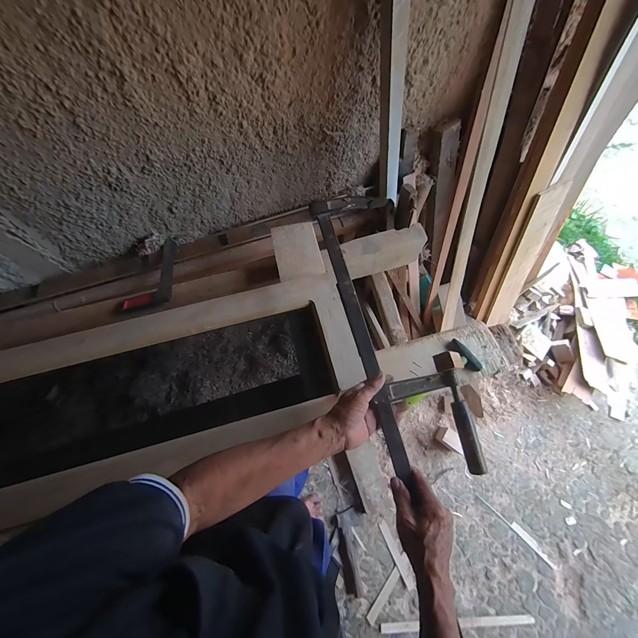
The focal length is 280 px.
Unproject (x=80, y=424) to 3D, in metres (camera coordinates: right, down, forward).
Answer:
(-0.970, 0.429, 1.142)

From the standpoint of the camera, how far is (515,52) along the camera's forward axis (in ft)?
1.761

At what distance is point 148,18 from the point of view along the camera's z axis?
493mm

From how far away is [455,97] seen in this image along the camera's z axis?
32.21 inches

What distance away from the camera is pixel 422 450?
123.7 cm

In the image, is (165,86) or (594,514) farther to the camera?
(594,514)

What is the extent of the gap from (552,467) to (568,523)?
19.9 cm

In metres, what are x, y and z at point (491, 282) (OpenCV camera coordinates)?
(0.692, -0.149, 1.130)

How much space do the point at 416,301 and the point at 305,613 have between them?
3.449ft

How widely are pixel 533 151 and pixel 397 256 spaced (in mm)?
492

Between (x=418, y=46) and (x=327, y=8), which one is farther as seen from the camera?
(x=418, y=46)

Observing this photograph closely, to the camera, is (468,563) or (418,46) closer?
(418,46)

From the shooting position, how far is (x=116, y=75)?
0.540m

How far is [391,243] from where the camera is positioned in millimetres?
803

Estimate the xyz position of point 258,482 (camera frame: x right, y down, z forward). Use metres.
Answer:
(-0.084, 0.229, 0.393)

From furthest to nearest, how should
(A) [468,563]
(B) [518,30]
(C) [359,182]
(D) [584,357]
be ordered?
(D) [584,357], (A) [468,563], (C) [359,182], (B) [518,30]

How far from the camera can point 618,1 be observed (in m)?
0.593

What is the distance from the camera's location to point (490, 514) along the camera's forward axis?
1144 mm

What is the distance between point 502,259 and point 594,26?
61.1cm

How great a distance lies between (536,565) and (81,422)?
1.882 m

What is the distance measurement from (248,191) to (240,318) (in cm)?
45.4

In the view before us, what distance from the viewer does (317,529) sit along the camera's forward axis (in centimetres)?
70.0

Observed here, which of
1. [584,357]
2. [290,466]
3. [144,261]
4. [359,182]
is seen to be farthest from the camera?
[584,357]
